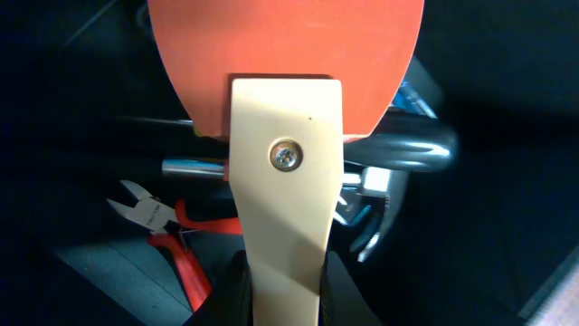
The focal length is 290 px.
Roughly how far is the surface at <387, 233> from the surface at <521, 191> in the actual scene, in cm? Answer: About 5.7 cm apart.
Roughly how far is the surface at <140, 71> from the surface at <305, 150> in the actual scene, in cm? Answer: About 10.2 cm apart.
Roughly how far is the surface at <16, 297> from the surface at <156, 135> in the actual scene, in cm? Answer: About 9.4 cm apart.
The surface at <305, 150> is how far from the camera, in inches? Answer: It's about 2.8 in away.
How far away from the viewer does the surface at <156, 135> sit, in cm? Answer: It's roughly 13.0 cm from the lens.
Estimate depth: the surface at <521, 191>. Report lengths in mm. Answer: Depth: 120 mm.
